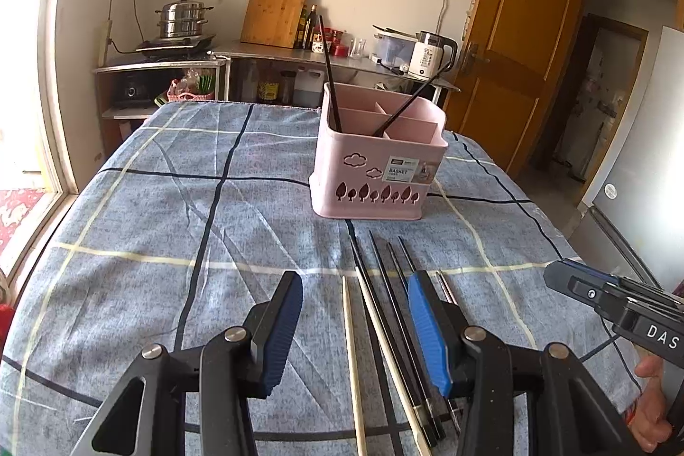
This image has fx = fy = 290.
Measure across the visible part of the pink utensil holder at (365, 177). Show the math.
True span ≈ 17.4 cm
Edge pixels: (369, 219), (390, 91)
Span in the image = √((390 - 369)² + (219 - 91)²) = 130 px
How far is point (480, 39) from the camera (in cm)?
127.7
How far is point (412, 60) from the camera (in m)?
1.29
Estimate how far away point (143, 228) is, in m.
0.26
